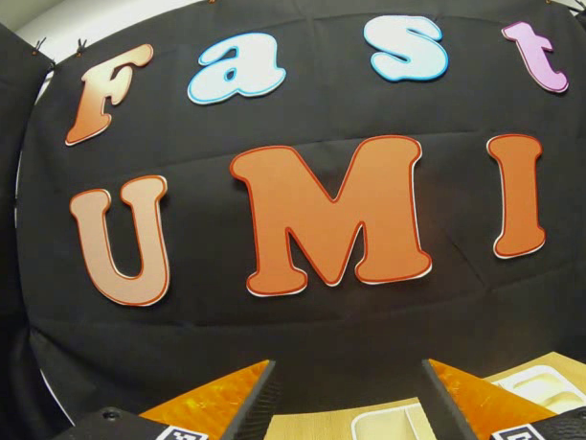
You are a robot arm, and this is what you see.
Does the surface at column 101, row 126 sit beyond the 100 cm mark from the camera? No.
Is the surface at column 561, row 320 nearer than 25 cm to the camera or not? No.
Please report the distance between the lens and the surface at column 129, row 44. ~65.7 cm.
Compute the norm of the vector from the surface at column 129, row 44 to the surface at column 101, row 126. ~29.3 cm.
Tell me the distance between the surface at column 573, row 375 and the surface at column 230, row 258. ~86.9 cm.
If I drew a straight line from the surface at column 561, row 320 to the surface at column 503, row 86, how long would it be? ~71.7 cm.
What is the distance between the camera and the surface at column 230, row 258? ~59.9 cm.
